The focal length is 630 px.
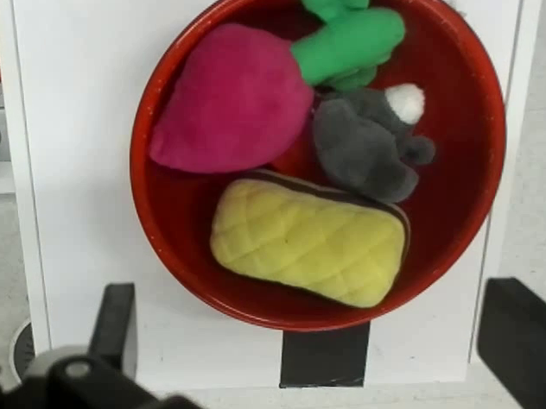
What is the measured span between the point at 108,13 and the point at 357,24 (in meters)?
0.115

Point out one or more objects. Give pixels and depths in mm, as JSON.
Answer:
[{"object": "grey plush toy", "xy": [366, 148], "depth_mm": 275}, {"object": "yellow quilted toy", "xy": [310, 239], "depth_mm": 272}, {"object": "tulip plush toy", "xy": [237, 100], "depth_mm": 256}, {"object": "red bowl", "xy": [461, 177], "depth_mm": 295}]

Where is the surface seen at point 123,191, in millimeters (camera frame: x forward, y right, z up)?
(319, -77, 7)

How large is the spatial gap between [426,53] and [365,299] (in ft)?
0.354

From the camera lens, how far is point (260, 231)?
0.904 feet

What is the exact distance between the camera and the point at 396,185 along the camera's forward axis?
27.1 cm

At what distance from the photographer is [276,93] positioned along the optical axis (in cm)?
26.1

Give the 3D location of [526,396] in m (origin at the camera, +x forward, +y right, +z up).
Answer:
(0.145, 0.055, -0.043)

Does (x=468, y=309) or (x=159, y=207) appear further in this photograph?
(x=468, y=309)

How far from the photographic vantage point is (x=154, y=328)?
341 mm

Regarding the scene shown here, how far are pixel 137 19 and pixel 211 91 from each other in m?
0.071

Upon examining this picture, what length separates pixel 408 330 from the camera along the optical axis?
1.196 ft

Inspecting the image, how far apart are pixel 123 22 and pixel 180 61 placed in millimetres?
58

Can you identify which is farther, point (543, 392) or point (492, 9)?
point (492, 9)

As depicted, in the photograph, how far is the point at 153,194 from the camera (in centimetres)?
27.4

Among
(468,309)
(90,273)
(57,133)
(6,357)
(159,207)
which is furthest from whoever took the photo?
(6,357)

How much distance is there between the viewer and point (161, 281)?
33.5 centimetres

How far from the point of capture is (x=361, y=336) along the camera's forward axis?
14.24 inches
